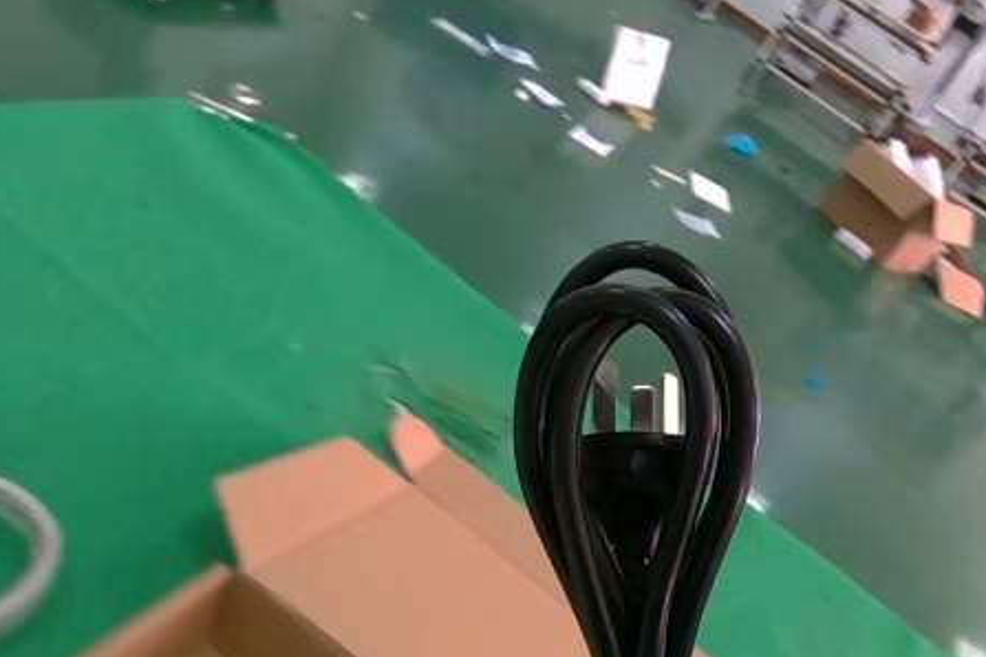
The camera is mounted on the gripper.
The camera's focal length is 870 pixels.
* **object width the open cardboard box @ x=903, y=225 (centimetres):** 38.6
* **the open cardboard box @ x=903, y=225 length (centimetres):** 57.6
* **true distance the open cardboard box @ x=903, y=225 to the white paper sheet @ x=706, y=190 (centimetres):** 90.3
